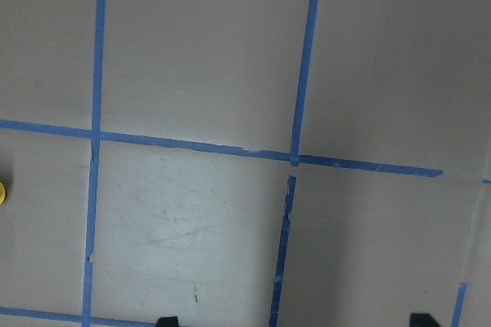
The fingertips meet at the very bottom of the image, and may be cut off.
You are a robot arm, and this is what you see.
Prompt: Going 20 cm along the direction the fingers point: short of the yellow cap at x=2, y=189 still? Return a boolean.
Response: true

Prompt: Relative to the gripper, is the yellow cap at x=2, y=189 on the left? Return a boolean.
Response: true

